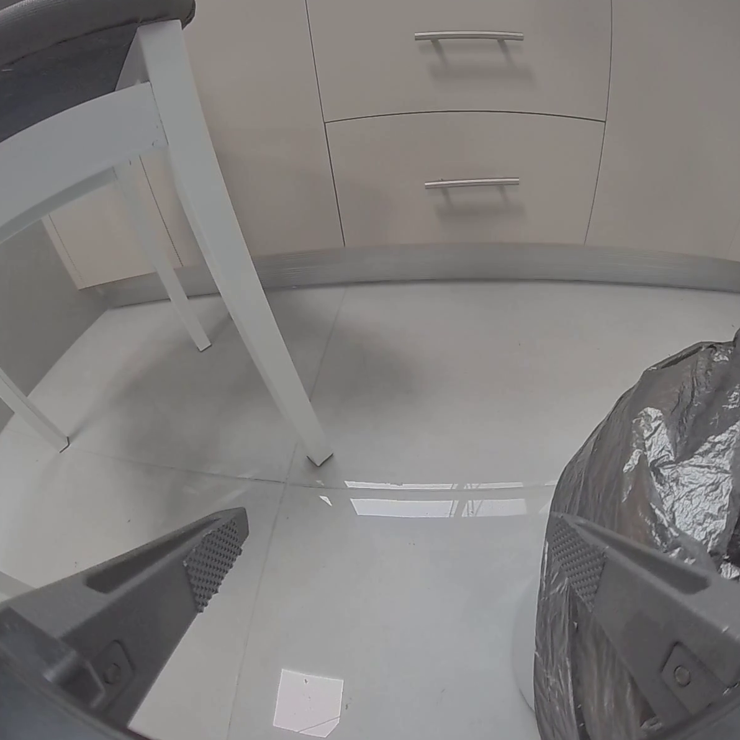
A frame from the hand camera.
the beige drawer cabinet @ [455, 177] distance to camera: 49 centimeters
